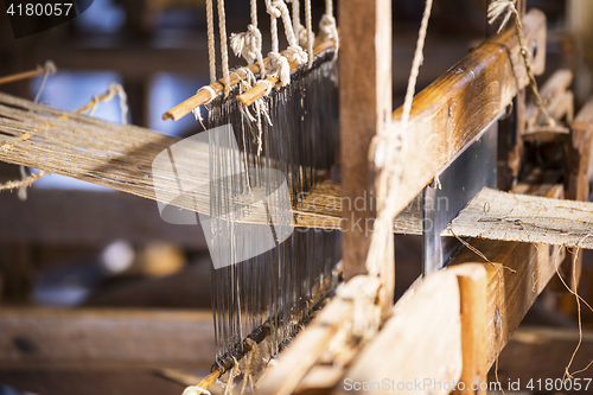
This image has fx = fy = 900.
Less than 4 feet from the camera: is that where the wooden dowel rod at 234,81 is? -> No
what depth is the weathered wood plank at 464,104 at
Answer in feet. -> 6
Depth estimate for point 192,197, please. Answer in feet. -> 6
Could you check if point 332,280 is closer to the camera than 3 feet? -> No
